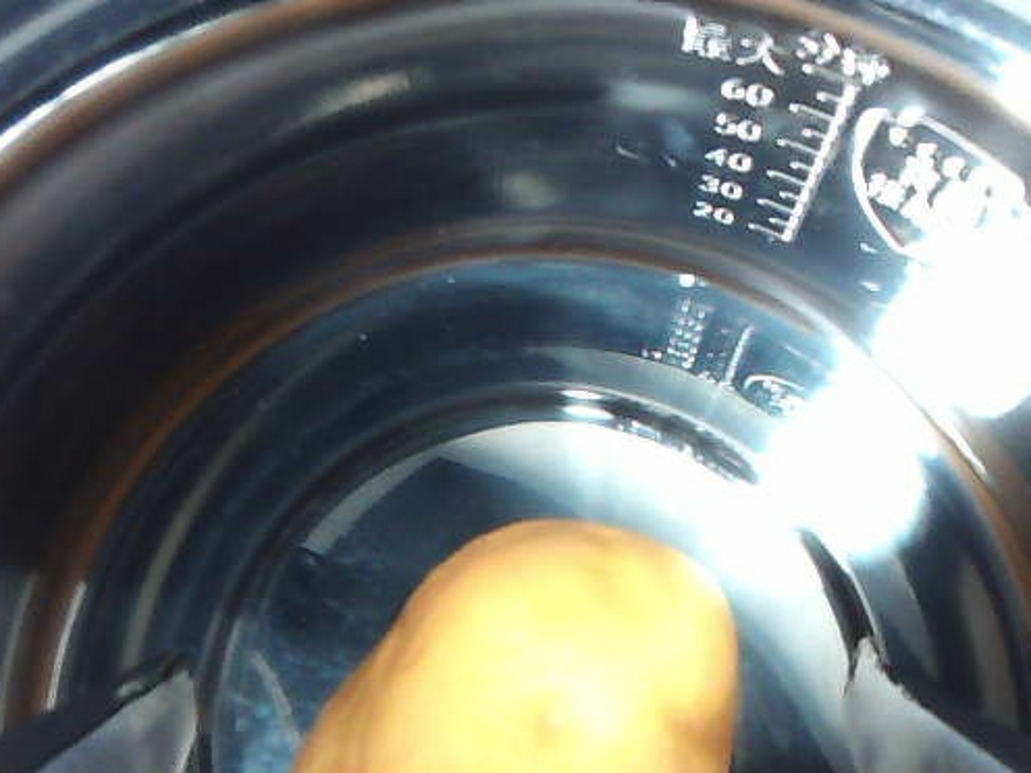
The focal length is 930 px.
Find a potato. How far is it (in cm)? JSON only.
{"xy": [520, 757], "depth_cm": 11.3}
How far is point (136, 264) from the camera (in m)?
0.125
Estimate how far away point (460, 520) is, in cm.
18.8
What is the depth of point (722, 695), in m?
0.126
